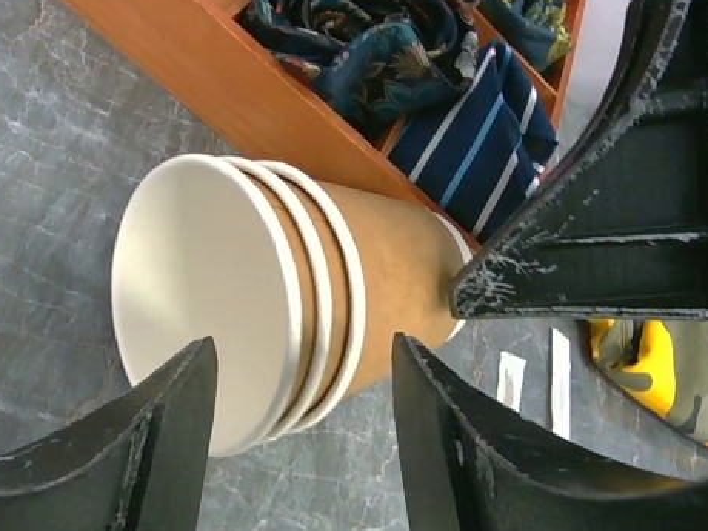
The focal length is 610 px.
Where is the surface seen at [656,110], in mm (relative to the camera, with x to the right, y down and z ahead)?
(84, -43, 175)

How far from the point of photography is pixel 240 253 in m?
0.17

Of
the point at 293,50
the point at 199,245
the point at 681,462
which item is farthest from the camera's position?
the point at 681,462

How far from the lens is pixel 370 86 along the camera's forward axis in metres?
0.26

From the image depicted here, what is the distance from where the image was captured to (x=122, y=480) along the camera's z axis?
0.07 metres

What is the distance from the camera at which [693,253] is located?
0.18 meters

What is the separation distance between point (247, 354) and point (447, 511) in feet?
0.28

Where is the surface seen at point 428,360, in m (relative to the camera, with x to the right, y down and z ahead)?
(0.015, 0.020, 0.128)

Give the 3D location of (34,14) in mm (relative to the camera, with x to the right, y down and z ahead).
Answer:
(-132, -104, 241)

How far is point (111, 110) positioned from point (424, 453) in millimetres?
203

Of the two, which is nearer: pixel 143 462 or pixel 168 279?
pixel 143 462

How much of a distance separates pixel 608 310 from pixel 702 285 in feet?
0.09

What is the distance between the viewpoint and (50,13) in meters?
0.25

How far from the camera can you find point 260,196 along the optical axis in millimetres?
161

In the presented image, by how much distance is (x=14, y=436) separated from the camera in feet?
0.57

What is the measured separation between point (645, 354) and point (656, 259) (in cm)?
20.1

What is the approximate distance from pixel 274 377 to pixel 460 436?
0.247 ft

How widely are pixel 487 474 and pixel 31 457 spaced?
58 mm

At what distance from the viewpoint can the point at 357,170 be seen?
0.26 metres

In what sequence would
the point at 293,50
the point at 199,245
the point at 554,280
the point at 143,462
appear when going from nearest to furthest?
the point at 143,462 < the point at 199,245 < the point at 554,280 < the point at 293,50

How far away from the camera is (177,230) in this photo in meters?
0.18

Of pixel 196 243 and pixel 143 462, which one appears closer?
pixel 143 462

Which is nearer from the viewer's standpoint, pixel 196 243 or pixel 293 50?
pixel 196 243
